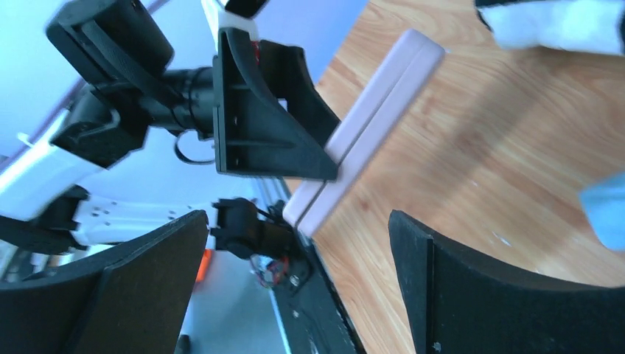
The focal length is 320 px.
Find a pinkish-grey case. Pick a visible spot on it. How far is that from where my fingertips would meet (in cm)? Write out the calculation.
Where the fingertips would meet: at (296, 216), depth ~ 14.9 cm
Pinkish-grey case: at (413, 59), depth ~ 19.2 cm
Ahead = object depth - fingertip depth = 19.2 - 14.9 = 4.3 cm
Right of the fingertips ~ 6.9 cm
Down from the fingertips ~ -9.0 cm
Distance = sqrt(ahead**2 + right**2 + down**2) = sqrt(4.3**2 + 6.9**2 + (-9.0)**2) = 12.1 cm
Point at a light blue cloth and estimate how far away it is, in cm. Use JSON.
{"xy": [602, 197], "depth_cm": 25.4}
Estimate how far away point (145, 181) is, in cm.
77.1
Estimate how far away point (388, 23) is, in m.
0.57
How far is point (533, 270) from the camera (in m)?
0.28
